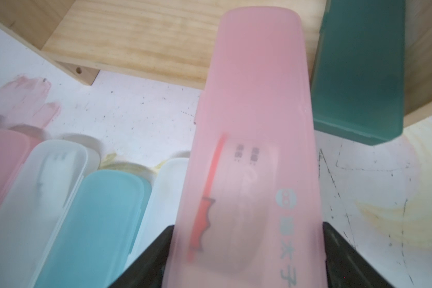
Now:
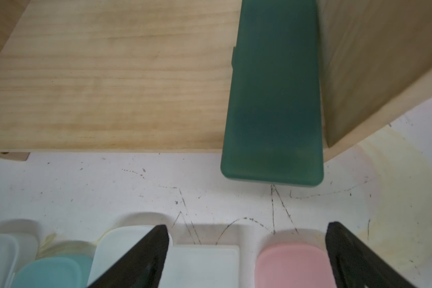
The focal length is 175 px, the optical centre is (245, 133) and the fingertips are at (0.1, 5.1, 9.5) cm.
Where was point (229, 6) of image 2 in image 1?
out of view
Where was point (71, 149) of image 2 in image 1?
[157, 75]
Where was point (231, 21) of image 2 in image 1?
out of view
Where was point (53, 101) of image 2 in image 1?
[142, 30]
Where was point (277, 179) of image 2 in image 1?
[357, 128]
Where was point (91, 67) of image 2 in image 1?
[178, 8]
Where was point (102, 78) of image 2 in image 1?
[188, 20]
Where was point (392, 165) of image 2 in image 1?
out of view
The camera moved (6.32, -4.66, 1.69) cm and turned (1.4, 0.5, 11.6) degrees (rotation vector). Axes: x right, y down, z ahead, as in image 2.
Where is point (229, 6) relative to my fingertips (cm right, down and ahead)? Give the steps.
In image 1: out of view, so can't triangulate
Estimated depth ~ 20.1 cm
Right of the camera ~ -1.8 cm
Down from the camera ~ -13.7 cm
Offset = (right, down, depth) - fingertips = (-1.8, -13.7, 20.1) - (0.1, 5.1, 9.5) = (-1.9, -18.8, 10.6) cm
Would closing now pinch that exact spot? no
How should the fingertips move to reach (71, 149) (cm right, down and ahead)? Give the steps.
In image 1: (157, 75)
Lens distortion: small
With the camera's turn undone = (157, 75) rotated by (-1.4, -0.5, -11.6) degrees = (146, 98)
Shift in x = 146 - 71 = 75 px
Pixels from centre = 146 - 245 = -99 px
Depth = (focal length * move right - pixels from centre * move ahead) / shift = (175 * 6.32 - (-99) * 1.69) / 75 = (1106 - (-167.31)) / 75 = 1273.31 / 75 = 17.0 cm
Right of the camera = (x - centre x) * depth / focal length = (71 - 245) * 17.0 / 175 = -16.9 cm
Down from the camera = (y - centre y) * depth / focal length = (149 - 133) * 17.0 / 175 = 1.6 cm
Offset = (right, down, depth) - fingertips = (-16.9, 1.6, 17.0) - (0.1, 5.1, 9.5) = (-17.0, -3.5, 7.5) cm
Would closing now pinch that exact spot? no
